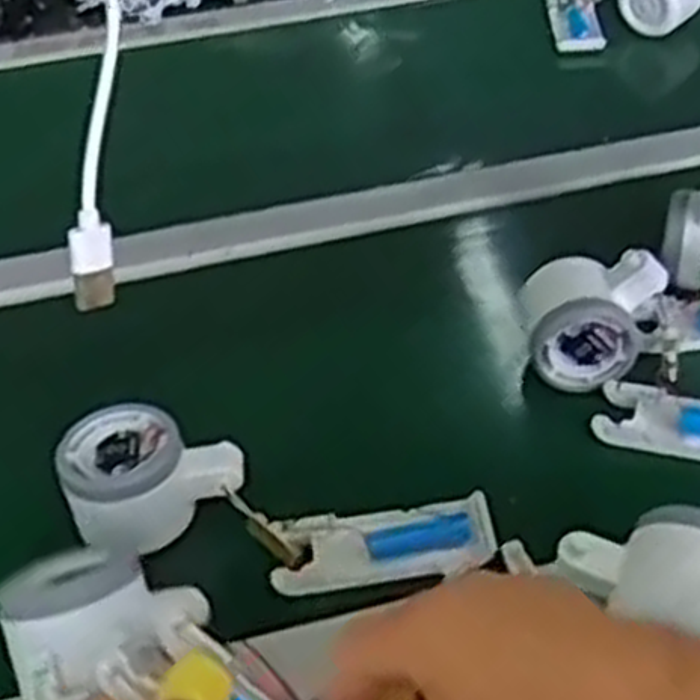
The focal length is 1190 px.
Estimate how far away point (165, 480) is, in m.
0.55
